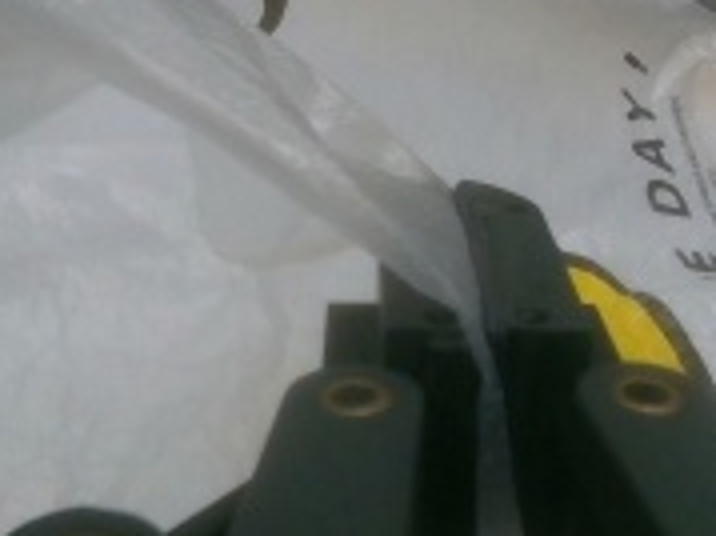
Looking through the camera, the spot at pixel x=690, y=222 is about 0.277m away.
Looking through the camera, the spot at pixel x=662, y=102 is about 0.293m away.
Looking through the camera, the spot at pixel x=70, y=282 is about 0.252m away.
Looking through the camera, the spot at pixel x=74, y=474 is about 0.229m away.
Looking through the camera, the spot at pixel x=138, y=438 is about 0.236m away.
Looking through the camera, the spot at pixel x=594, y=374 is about 0.073m away.
